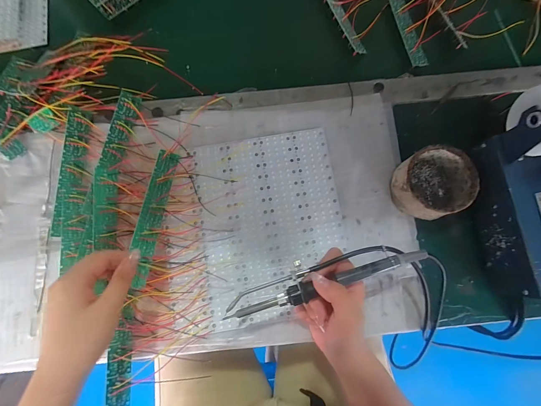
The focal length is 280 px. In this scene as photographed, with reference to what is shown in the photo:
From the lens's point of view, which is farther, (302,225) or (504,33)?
(504,33)

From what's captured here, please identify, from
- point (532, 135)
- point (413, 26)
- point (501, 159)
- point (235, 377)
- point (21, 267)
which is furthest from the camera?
point (235, 377)

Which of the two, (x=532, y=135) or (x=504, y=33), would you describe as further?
(x=504, y=33)

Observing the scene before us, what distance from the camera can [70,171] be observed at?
369 millimetres

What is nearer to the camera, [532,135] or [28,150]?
[532,135]

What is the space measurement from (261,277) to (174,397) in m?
0.281

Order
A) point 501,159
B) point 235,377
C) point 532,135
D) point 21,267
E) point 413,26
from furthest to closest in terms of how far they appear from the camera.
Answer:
1. point 235,377
2. point 413,26
3. point 21,267
4. point 501,159
5. point 532,135

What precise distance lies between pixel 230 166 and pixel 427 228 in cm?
27.2

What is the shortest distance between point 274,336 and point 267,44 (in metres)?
0.515

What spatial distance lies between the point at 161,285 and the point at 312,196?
22.4 centimetres

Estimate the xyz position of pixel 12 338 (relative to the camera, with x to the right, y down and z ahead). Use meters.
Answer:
(-0.311, 0.163, 0.339)

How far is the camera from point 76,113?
0.378m

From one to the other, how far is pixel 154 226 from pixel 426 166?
0.359 metres

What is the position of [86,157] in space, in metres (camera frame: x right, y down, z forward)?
(-0.251, -0.062, 0.382)

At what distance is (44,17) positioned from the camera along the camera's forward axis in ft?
1.464

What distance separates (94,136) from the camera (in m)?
0.390

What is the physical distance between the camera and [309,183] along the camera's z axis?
375 millimetres

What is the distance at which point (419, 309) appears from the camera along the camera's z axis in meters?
0.348

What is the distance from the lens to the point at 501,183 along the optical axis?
0.314 meters

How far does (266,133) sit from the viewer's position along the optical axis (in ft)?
1.275

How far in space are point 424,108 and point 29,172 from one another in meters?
0.552

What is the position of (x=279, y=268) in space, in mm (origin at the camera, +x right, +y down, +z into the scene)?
(11, 84, 356)

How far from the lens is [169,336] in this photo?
1.124ft
